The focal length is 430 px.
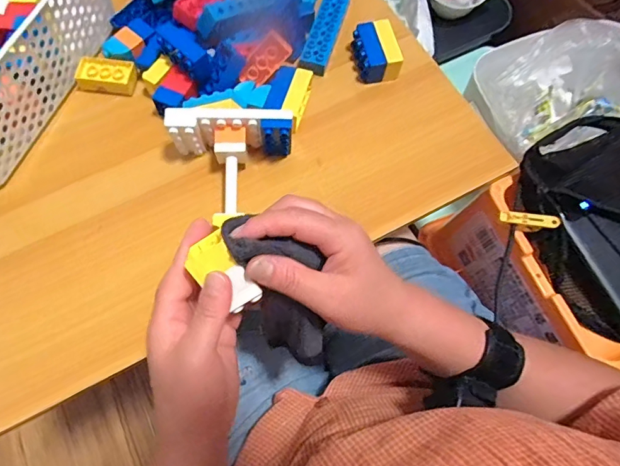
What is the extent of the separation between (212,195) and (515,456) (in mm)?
357

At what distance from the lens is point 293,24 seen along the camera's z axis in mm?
525

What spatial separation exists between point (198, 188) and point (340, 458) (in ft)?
1.013

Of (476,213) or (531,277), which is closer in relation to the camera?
(531,277)

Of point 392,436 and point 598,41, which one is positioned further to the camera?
point 598,41

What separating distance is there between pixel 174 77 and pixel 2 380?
0.360 m

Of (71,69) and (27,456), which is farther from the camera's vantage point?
(27,456)

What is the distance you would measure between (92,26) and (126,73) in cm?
7.1

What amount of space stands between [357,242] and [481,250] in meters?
0.313

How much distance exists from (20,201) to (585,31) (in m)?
0.759

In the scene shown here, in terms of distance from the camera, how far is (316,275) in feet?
0.968

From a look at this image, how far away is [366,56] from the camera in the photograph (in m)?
0.511

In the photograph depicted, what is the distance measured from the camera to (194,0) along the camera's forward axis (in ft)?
1.676

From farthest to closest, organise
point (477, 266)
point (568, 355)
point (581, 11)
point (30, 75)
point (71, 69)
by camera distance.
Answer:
point (581, 11) → point (477, 266) → point (71, 69) → point (30, 75) → point (568, 355)

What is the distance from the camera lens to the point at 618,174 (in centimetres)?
52.3

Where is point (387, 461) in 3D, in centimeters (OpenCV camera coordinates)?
(4.8, 14.5, 27.5)

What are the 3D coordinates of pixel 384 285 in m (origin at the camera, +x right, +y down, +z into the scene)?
(0.052, 0.038, 0.313)

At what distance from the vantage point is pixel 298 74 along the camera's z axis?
0.493 m

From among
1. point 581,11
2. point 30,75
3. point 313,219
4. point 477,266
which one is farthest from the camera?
point 581,11

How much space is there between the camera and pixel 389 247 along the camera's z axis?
51.2 centimetres

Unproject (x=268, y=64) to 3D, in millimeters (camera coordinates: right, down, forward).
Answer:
(-49, -194, 498)

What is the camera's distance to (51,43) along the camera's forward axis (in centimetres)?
44.4

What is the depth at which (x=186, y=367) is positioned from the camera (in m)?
0.265
